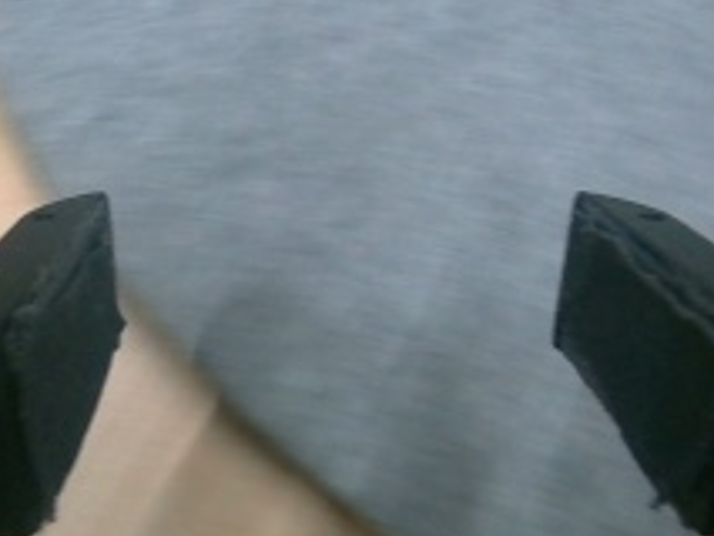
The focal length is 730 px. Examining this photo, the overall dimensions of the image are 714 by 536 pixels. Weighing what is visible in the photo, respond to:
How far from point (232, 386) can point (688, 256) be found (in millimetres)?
77

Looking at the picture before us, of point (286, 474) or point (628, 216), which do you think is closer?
point (628, 216)

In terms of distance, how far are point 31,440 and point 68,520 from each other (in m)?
0.06

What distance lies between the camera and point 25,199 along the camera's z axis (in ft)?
0.47

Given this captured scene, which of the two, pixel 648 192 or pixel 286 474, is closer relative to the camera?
pixel 286 474

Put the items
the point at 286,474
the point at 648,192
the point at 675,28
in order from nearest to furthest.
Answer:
the point at 286,474
the point at 648,192
the point at 675,28

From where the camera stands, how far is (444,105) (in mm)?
160

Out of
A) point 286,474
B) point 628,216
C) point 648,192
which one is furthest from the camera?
point 648,192

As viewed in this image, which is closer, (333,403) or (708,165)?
(333,403)

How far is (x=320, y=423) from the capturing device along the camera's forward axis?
0.419 ft

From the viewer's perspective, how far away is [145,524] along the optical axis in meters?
0.12

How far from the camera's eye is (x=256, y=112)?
0.16 metres

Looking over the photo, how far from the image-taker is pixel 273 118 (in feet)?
0.51

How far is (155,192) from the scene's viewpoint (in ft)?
0.48

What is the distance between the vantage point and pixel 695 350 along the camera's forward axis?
0.254 ft

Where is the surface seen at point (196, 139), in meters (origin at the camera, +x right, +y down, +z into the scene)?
(-0.034, -0.027, 0.152)

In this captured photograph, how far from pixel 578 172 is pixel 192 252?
8.1 cm

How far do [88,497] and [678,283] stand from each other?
0.10 metres

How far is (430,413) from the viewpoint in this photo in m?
0.13

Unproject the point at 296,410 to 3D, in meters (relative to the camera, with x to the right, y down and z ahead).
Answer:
(-0.011, 0.025, 0.128)

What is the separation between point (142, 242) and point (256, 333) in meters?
0.03

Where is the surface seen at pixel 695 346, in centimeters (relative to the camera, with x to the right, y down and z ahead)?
(3.4, 0.8, 7.8)
